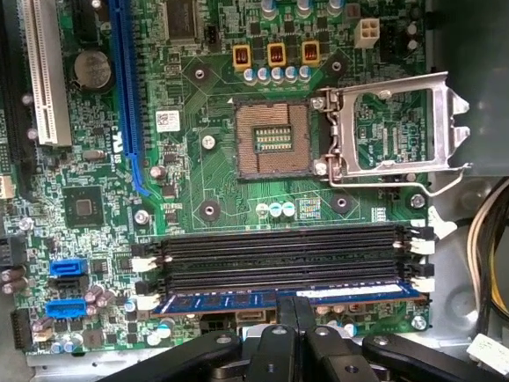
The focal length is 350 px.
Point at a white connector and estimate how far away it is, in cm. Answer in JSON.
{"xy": [367, 30], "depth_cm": 17.5}
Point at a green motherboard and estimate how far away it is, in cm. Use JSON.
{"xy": [230, 72], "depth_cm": 18.9}
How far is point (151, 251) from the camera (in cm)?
18.4
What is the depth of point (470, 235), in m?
0.198
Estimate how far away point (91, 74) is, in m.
0.184
